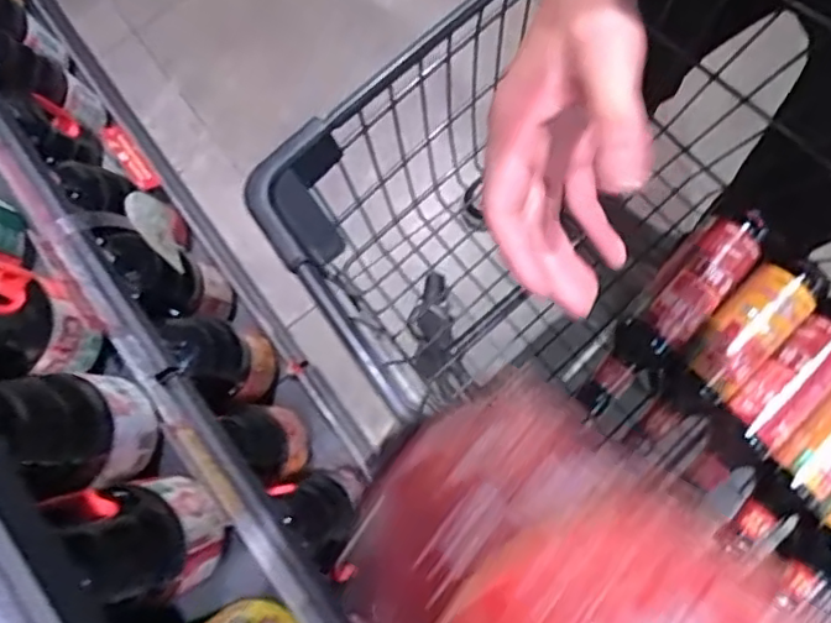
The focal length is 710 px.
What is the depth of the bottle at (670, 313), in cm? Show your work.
Edge pixels: (756, 211), (581, 404)
Physical span: about 25.1 cm
Span in the image = sqrt((756 - 581)^2 + (404 - 211)^2) = 261 px
Distance from the camera = focal length * physical span / span in the image = 710 * 25.1 / 261 = 68.3 cm
